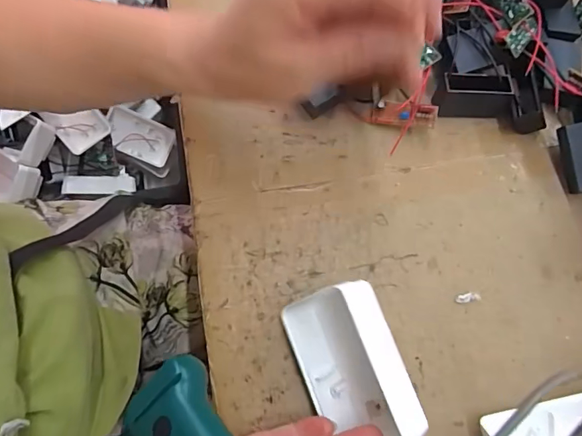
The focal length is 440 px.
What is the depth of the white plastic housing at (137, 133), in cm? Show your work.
Endpoints: (107, 115), (173, 145)
Physical size: about 9.9 cm
Size in pixels = sqrt((173 - 107)^2 + (145 - 115)^2) = 72 px
Distance = focal length * physical size / size in pixels = 440 * 9.9 / 72 = 60.5 cm
